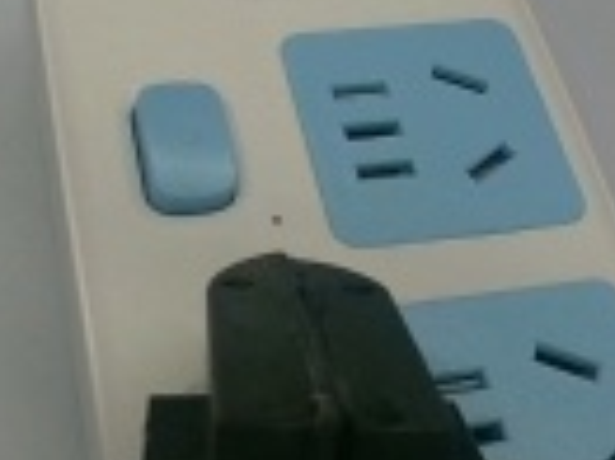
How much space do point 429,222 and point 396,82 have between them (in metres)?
0.022

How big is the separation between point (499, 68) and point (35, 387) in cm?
7.7

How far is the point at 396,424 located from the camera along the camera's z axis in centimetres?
7.4

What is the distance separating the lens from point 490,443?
11.4cm

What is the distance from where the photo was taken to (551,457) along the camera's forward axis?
0.115m

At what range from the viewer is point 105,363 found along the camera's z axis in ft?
0.358

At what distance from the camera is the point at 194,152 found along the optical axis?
0.411 feet

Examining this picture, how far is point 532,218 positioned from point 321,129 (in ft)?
0.094

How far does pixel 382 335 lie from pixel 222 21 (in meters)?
0.067

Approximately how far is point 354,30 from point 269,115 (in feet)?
0.065

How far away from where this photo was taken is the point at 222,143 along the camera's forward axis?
0.416 ft

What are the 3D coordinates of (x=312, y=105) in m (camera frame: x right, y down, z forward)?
(0.000, -0.016, 0.135)

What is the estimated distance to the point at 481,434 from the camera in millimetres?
114

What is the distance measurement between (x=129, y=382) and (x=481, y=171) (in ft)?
0.182

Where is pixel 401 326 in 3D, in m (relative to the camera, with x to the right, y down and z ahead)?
(0.008, 0.008, 0.089)

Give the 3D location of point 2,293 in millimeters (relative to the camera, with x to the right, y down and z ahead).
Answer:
(-44, 9, 144)

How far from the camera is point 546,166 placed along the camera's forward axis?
5.38 inches

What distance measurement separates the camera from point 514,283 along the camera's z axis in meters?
0.126
